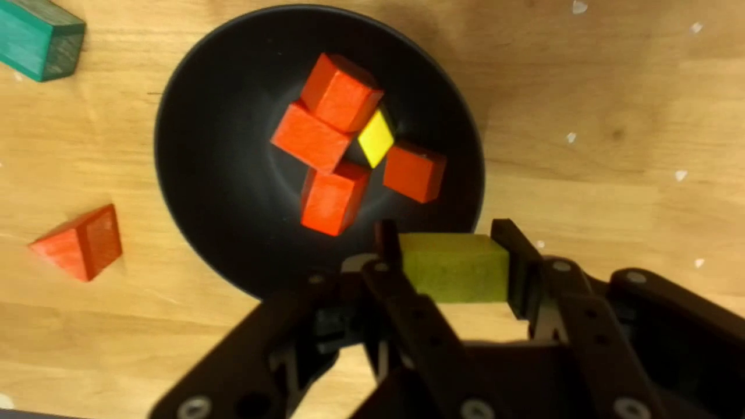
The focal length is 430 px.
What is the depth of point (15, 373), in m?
0.422
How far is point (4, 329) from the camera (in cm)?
39.4
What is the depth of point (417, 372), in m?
0.078
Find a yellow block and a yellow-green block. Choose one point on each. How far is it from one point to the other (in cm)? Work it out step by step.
Yellow block: at (377, 139), depth ≈ 24.0 cm
Yellow-green block: at (454, 270), depth ≈ 14.7 cm
Offset in the image plane ≈ 6.6 cm
Depth offset = 24.0 - 14.7 = 9.3 cm
Total distance = sqrt(offset in the image plane^2 + depth offset^2) = sqrt(6.6^2 + 9.3^2) = 11.4 cm
